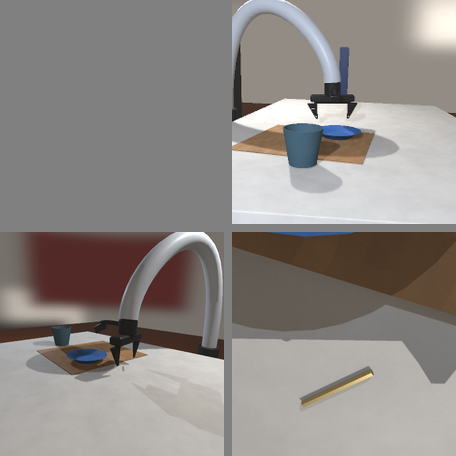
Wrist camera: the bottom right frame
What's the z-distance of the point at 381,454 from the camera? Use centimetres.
roughly 16.3 cm
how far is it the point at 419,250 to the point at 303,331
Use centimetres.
roughly 5.6 cm
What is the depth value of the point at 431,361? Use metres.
roughly 0.132 m
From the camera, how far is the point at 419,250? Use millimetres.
roughly 105 mm
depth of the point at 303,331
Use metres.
roughly 0.125 m
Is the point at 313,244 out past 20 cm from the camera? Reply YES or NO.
NO
